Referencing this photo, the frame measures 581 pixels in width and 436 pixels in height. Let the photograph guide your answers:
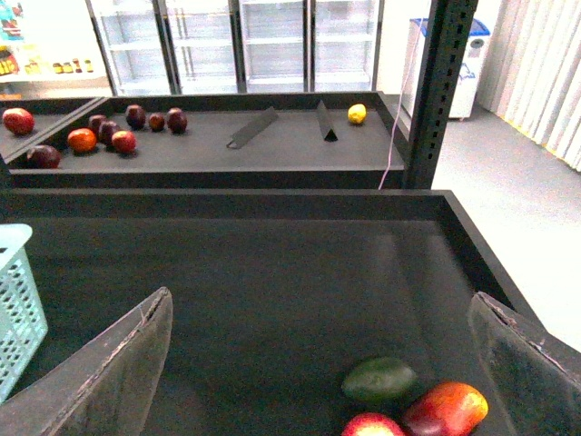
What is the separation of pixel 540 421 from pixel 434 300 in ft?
1.99

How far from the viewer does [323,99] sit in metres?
1.51

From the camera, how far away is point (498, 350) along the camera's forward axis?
0.09 metres

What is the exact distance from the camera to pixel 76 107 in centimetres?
155.7

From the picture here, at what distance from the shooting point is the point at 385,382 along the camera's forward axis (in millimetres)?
459

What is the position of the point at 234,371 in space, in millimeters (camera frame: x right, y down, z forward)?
(-82, 220, 529)

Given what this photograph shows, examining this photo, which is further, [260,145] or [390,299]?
[260,145]

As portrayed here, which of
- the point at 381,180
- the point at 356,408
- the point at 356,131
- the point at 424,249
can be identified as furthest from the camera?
the point at 356,131

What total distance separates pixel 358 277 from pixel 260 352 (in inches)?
9.54

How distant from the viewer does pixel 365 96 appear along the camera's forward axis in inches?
59.41

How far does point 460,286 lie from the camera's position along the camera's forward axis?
666 mm

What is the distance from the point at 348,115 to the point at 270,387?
119.0 centimetres

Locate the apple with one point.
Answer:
[371, 425]

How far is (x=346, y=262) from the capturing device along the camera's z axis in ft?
2.39

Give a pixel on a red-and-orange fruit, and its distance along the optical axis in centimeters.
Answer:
(445, 410), 41.5 centimeters

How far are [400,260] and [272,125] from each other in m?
0.85

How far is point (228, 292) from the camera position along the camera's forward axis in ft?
2.17

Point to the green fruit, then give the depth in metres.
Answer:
[380, 380], 0.462 metres

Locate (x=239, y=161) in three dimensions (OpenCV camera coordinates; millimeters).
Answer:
(-160, -190, 1129)

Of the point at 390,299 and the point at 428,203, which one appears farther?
the point at 428,203
